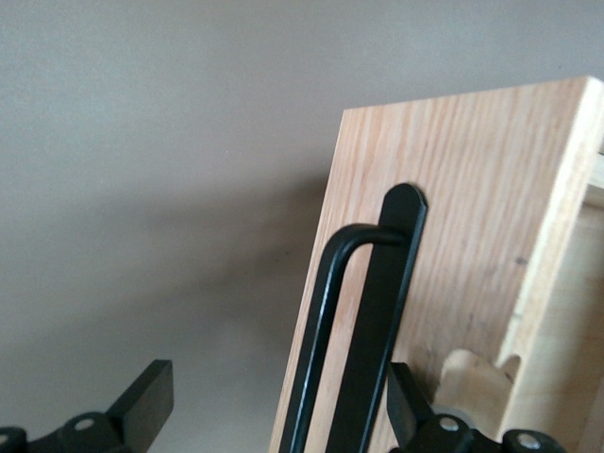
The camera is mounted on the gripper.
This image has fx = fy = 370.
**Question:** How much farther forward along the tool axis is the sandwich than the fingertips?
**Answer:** I can't find the sandwich in this picture.

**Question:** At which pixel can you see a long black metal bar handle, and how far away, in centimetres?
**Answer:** (355,331), 17.7cm

